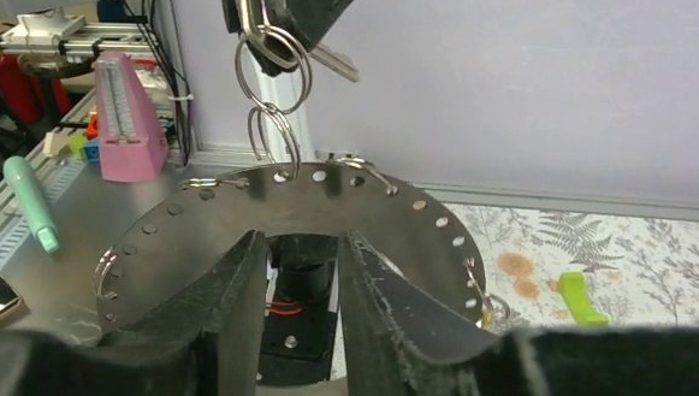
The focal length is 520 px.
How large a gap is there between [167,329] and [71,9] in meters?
1.524

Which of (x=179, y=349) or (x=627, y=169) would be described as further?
(x=627, y=169)

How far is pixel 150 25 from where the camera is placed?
2.470 feet

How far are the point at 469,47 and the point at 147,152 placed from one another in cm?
52.4

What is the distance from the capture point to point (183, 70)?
812mm

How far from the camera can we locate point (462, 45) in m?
0.763

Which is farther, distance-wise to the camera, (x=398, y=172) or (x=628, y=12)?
(x=398, y=172)

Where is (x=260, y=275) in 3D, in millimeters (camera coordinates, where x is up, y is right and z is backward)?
(-18, -21, -122)

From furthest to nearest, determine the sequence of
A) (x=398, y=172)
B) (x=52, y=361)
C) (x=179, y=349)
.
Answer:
(x=398, y=172) → (x=179, y=349) → (x=52, y=361)

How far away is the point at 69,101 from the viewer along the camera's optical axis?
2316 mm

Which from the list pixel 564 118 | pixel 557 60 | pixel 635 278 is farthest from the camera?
pixel 564 118

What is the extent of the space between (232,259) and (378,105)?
74.3 centimetres

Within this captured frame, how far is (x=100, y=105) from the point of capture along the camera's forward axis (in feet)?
2.554

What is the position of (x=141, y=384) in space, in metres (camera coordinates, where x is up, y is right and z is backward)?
(-0.016, -0.018, -0.044)

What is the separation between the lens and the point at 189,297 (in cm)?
9.2

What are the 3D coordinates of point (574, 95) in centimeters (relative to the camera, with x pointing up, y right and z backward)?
(15.3, 33.3, -79.8)

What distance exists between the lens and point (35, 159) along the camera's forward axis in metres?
0.878

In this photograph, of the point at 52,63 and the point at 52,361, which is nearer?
the point at 52,361

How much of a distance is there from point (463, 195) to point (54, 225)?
2.057ft

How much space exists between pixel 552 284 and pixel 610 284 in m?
0.074

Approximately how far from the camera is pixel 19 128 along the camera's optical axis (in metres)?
2.258

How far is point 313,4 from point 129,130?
2.449 ft

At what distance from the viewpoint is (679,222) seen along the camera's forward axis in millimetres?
798
